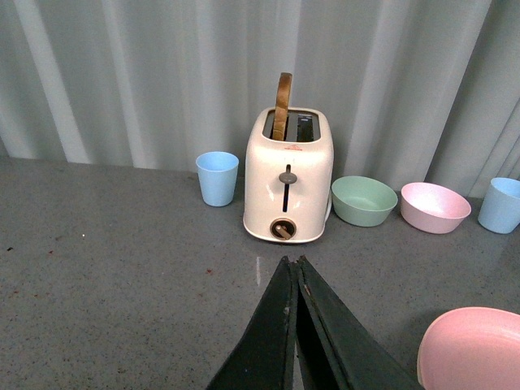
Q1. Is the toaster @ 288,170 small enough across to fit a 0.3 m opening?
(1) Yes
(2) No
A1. (1) Yes

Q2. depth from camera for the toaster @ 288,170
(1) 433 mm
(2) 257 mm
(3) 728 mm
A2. (1) 433 mm

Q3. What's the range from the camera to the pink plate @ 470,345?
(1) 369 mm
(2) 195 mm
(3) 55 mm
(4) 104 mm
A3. (1) 369 mm

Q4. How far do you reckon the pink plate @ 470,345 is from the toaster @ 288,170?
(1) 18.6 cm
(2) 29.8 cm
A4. (2) 29.8 cm

